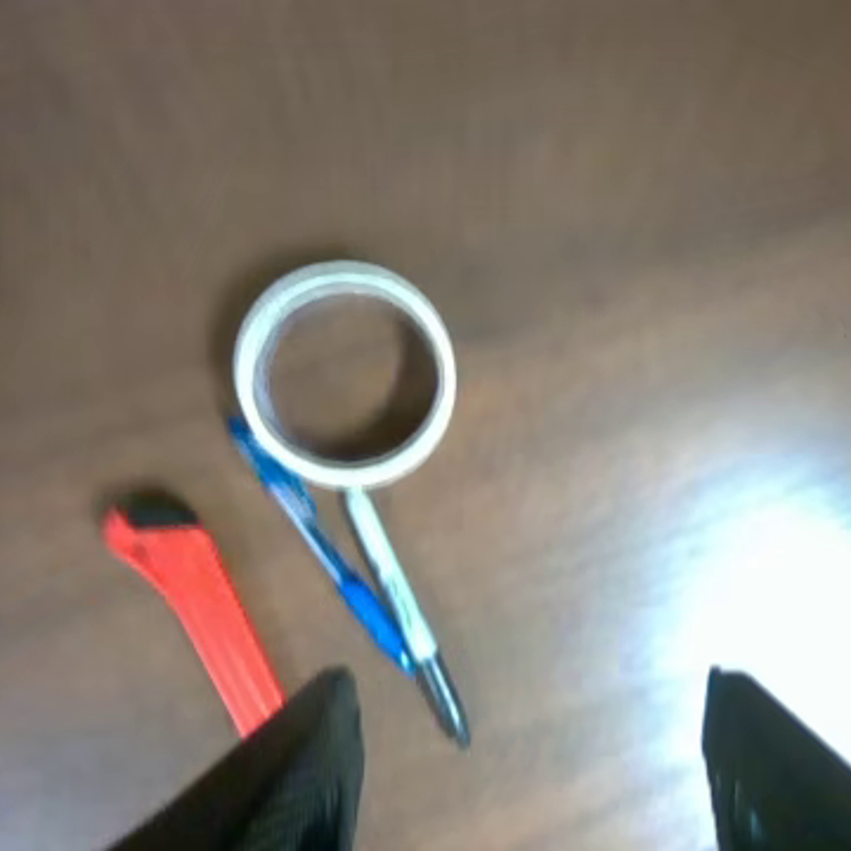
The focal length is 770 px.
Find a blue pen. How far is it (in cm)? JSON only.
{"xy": [277, 481], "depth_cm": 33.3}
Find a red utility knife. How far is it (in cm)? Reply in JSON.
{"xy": [157, 535], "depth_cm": 31.8}
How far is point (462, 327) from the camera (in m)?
0.341
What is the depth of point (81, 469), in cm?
32.2
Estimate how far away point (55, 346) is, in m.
0.314
